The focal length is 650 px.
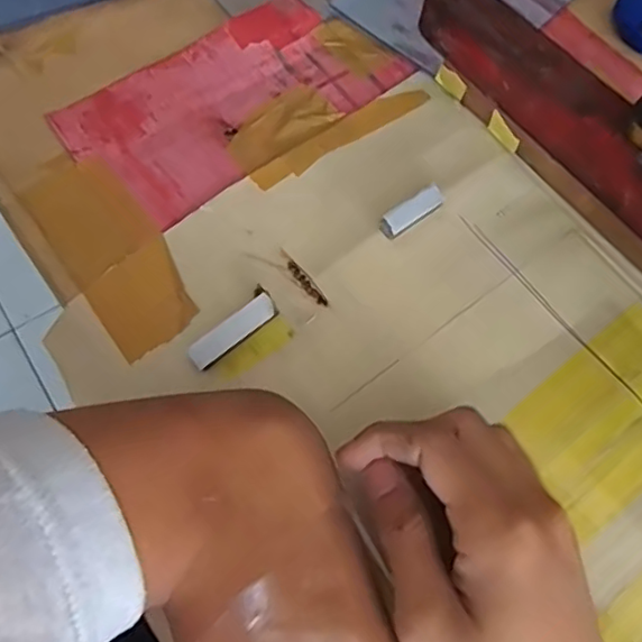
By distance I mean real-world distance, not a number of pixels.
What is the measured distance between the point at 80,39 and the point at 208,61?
74 mm

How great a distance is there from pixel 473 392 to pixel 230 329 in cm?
11.6

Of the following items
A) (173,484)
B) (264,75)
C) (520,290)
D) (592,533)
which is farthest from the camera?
(264,75)

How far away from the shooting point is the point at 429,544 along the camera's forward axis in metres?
0.241

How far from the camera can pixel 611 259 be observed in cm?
33.9

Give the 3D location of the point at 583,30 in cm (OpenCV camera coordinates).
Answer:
(16.1, -17.8, 39.7)

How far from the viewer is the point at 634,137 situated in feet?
0.898

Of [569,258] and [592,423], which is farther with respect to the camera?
[569,258]

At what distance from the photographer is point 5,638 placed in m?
0.177

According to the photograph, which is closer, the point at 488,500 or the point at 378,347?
the point at 488,500

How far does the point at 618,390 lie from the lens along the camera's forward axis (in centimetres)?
31.2

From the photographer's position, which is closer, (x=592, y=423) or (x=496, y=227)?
(x=592, y=423)

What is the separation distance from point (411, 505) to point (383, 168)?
17.7cm

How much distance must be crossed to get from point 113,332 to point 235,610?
14.9 centimetres

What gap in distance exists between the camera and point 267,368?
0.299 meters

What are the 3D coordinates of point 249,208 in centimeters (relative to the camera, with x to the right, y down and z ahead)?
(-3.6, -5.7, 32.5)

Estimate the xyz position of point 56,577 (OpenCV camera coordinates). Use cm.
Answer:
(-7.4, 7.2, 18.5)

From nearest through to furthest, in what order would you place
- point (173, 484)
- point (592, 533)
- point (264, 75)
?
point (173, 484) < point (592, 533) < point (264, 75)

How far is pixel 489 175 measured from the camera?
348mm

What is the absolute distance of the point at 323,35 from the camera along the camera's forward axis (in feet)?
1.247

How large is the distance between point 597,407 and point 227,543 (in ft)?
0.618

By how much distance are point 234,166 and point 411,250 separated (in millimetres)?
102

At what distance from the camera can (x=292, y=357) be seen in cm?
30.2
